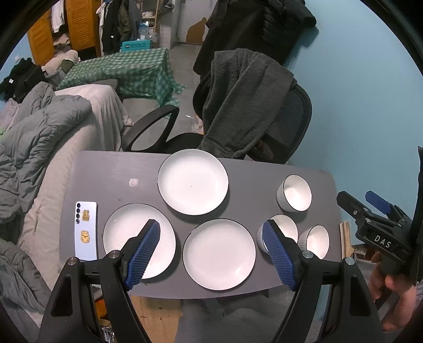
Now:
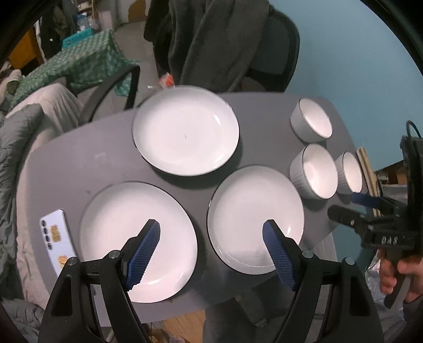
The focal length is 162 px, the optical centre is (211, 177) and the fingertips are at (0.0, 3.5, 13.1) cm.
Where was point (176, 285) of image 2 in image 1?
[153, 274]
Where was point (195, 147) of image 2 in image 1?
[195, 196]
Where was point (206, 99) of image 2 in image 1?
[214, 164]
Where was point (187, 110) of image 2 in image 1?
[200, 167]
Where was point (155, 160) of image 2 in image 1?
[167, 196]
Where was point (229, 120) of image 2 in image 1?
[223, 184]
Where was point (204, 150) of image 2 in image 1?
[199, 199]
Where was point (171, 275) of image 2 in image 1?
[152, 267]
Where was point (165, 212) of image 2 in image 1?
[164, 230]
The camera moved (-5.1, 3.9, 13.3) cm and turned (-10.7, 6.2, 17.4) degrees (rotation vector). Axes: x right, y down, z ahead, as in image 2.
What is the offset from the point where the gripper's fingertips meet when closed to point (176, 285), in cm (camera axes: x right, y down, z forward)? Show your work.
Same point in image 1: (153, 274)
Lens distortion: too large to triangulate
Depth ≈ 19.1 cm
Right of the camera ≈ -4.9 cm
Down from the camera ≈ 15.4 cm
Offset = (right, down, depth) - fingertips = (-4.9, 15.4, 19.1) - (0.0, 3.5, 13.1) = (-4.9, 11.9, 6.0) cm
If I closed now, would that point be between the fingertips? no
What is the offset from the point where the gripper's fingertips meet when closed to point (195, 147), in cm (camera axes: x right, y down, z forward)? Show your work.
Same point in image 1: (195, 196)
Lens distortion: small
Corrected for the turn = (195, 196) rotated by (10.7, -6.2, -17.4) degrees = (179, 173)
Shift in y = 173 - 147 = 26 px
Pixels from centre = 173 - 177 = -4 px
Depth = (focal length × move down - pixels from centre × move ahead) / shift = (162 × 3.9 - (-4) × 13.3) / 26 = (631.8 - (-53.2)) / 26 = 685 / 26 = 26.3 cm
Right of the camera = (x - centre x) × depth / focal length = (195 - 211) × 26.3 / 162 = -2.6 cm
Down from the camera = (y - centre y) × depth / focal length = (147 - 177) × 26.3 / 162 = -4.9 cm
Offset = (right, down, depth) - fingertips = (-2.6, -4.9, 26.3) - (0.0, 3.5, 13.1) = (-2.6, -8.4, 13.2) cm
If I closed now, would that point be between the fingertips? no
